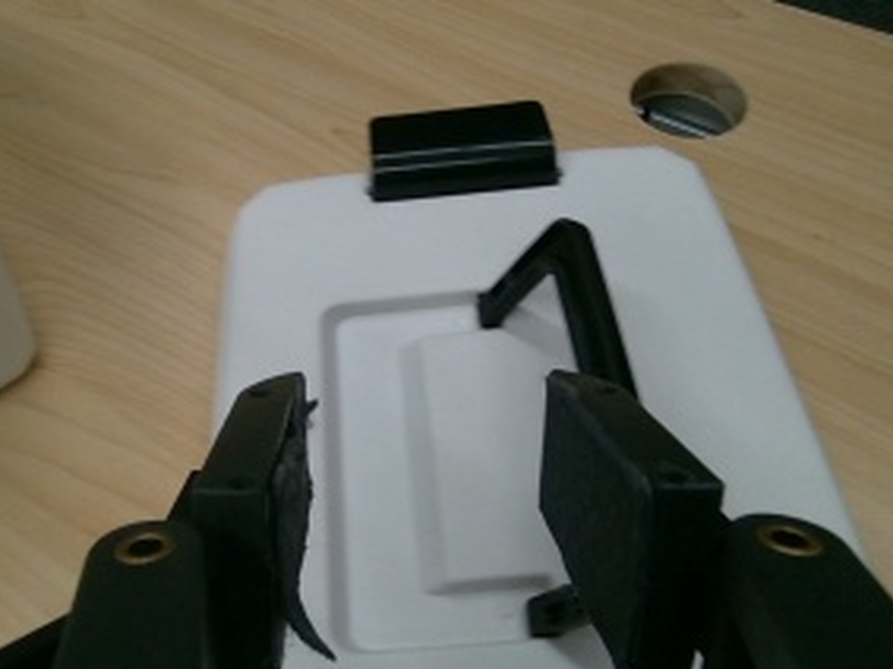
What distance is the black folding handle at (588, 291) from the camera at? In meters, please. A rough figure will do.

The camera is 0.18 meters from the black folding handle at (588, 291).

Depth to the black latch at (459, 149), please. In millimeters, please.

It's 244 millimeters away.

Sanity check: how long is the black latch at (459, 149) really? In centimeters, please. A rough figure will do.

I make the black latch at (459, 149) about 6 centimeters.

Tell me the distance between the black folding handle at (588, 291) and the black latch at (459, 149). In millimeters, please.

About 93 millimeters, straight-line.

